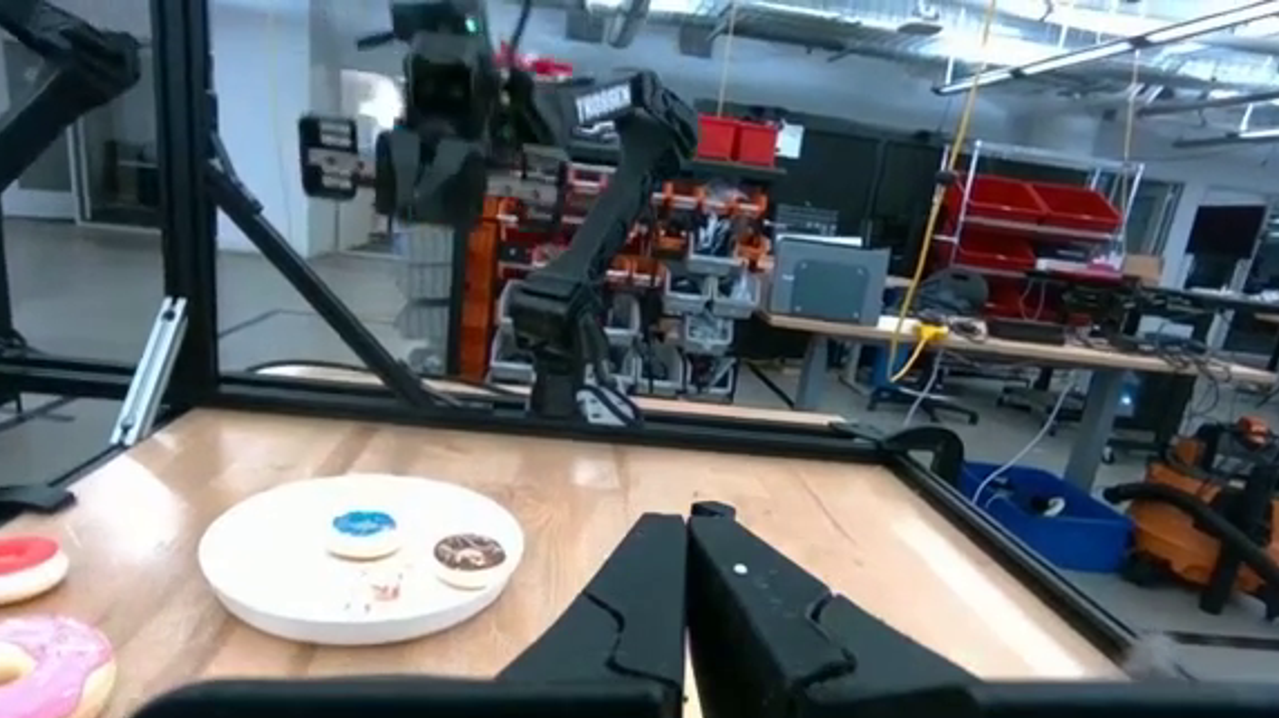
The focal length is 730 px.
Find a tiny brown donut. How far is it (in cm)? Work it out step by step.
Position in the image: (470, 555)
Opposite edges: (435, 555), (499, 566)
Apparent span = sqrt((499 - 435)**2 + (566 - 555)**2) = 65 px
True span ~ 4.1 cm
Distance from the camera = focal length * true span / apparent span = 730 * 4.1 / 65 = 46.0 cm
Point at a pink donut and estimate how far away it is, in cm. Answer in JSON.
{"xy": [5, 683], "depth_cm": 30.6}
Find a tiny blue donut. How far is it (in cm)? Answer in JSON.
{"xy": [356, 524], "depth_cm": 48.1}
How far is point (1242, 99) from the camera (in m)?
4.65
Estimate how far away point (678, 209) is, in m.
2.31
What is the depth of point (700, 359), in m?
2.49
